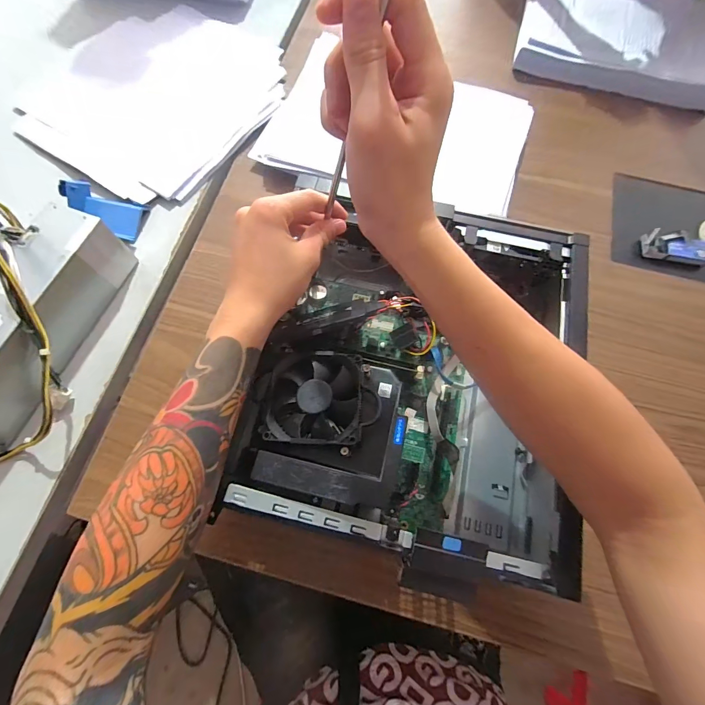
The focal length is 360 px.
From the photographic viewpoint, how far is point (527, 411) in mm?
231

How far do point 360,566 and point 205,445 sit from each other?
20.5 centimetres

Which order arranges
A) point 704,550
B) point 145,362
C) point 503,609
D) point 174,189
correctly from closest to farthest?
1. point 704,550
2. point 503,609
3. point 145,362
4. point 174,189

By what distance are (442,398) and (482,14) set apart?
2.379 ft

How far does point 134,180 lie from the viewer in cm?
46.0

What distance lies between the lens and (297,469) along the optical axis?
0.269m

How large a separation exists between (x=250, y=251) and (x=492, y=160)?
0.390 metres

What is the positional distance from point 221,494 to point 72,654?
0.108m

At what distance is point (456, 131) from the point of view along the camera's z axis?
522mm

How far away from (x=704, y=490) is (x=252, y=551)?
1.556 feet

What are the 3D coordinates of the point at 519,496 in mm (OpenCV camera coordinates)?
(164, 141, 355)

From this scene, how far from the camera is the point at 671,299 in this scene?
0.422 m

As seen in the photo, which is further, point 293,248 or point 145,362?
point 145,362

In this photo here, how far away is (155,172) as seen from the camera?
1.536ft

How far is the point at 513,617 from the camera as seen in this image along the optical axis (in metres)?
0.330

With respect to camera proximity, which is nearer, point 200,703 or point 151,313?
point 151,313

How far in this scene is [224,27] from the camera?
565mm

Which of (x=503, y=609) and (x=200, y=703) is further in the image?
(x=200, y=703)

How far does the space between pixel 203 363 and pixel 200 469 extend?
0.070 metres

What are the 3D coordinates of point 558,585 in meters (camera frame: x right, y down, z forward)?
(0.146, 0.165, 0.257)

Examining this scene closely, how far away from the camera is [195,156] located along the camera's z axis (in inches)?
18.82

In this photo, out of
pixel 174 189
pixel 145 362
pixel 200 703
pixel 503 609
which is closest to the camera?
pixel 503 609

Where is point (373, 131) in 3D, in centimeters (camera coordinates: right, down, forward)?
(1.0, -11.2, 18.3)
